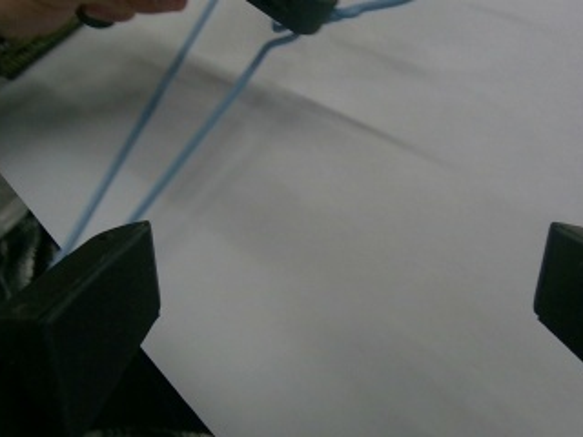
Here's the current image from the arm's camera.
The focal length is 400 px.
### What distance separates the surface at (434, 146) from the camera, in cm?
20.1 centimetres.

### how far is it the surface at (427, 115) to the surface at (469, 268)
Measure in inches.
3.5 inches.

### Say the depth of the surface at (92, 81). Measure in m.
0.289 metres.

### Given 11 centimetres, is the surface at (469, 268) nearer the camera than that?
No.

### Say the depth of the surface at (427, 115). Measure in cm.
21.1 centimetres.

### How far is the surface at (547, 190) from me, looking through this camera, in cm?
17.7 centimetres.

